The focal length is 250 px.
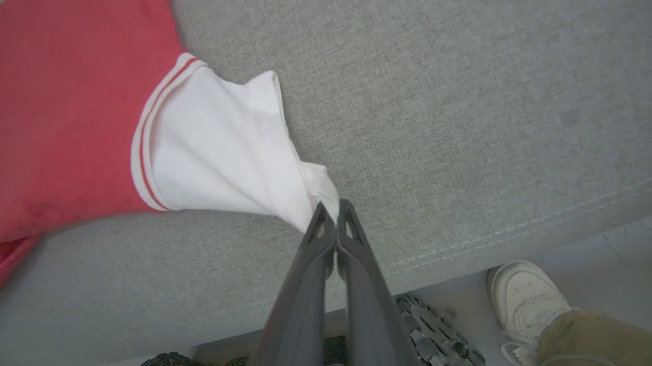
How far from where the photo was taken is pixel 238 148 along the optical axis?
146mm

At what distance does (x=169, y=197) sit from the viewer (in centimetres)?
15.8

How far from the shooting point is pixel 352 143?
150 mm

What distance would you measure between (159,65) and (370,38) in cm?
13.8

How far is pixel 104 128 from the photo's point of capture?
17.1cm

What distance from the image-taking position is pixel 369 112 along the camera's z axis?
0.148 meters

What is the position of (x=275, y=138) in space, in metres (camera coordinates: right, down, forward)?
(-0.029, -0.025, 0.141)

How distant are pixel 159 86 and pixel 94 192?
0.292 ft

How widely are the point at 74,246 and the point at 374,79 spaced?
0.878 ft

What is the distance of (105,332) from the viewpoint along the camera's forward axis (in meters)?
0.197

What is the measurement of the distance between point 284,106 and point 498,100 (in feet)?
0.403

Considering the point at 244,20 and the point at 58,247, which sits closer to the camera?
the point at 244,20

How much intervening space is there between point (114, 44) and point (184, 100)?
74 millimetres

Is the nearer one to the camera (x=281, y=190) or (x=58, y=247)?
(x=281, y=190)

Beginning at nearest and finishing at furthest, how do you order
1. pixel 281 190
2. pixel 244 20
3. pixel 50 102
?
pixel 281 190 → pixel 244 20 → pixel 50 102

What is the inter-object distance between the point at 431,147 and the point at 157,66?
0.183 metres

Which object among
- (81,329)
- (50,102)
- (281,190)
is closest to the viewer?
(281,190)

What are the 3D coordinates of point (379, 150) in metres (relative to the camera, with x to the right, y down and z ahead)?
(0.031, -0.018, 0.148)

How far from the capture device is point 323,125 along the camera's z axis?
0.506ft

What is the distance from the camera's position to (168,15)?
0.546ft

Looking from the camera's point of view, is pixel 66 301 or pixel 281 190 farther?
pixel 66 301

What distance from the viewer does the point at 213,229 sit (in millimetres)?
172

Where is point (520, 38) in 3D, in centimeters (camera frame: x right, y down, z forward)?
(10.4, -7.7, 13.1)
